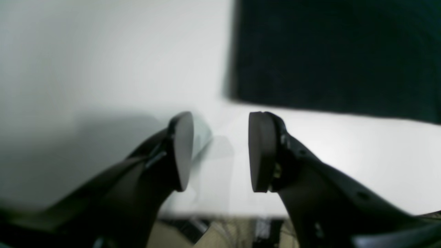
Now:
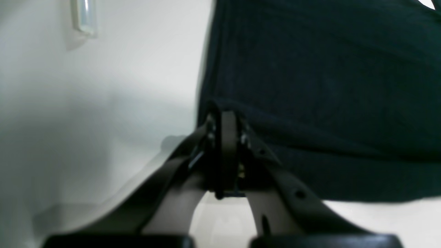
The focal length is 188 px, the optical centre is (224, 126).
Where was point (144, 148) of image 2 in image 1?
[152, 43]
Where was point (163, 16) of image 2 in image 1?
out of view
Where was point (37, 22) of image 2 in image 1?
out of view
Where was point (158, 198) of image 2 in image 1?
on the gripper
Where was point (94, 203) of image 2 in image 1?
[103, 108]
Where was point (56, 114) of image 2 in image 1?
[36, 10]
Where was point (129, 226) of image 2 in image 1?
on the gripper
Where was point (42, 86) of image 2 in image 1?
out of view
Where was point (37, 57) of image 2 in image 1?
out of view
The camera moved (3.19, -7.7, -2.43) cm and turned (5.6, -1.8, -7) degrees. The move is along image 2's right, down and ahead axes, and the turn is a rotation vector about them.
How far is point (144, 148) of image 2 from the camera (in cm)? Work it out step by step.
Match in image 1: (152, 43)
Lens distortion: small
Corrected for the turn = (152, 43) rotated by (-5.6, 1.8, 7) degrees = (170, 58)
Parallax in y = 58 - 148 = -90 px
Pixels from centre = 58 - 126 = -68 px
Depth = (focal length × move down - pixels from centre × move ahead) / parallax = (188 × (-7.7) - (-68) × (-2.43)) / (-90) = (-1447.6 - 165.24) / (-90) = -1612.84 / (-90) = 17.9 cm
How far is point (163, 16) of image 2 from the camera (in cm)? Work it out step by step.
Match in image 1: out of view, so can't triangulate
Estimated depth ≈ 20.8 cm
